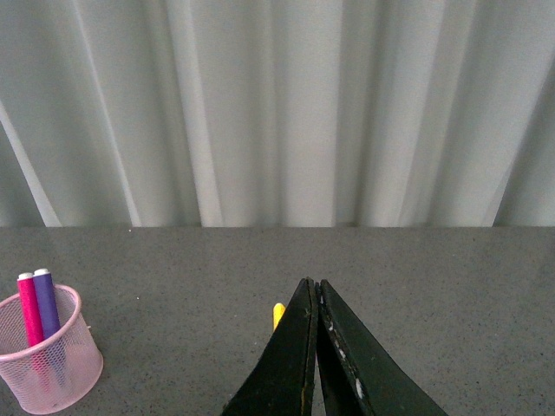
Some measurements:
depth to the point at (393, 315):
444 millimeters
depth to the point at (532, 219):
638 millimeters
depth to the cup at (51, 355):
306 millimeters
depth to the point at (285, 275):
519 millimeters
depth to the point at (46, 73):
520 millimeters
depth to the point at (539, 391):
353 millimeters
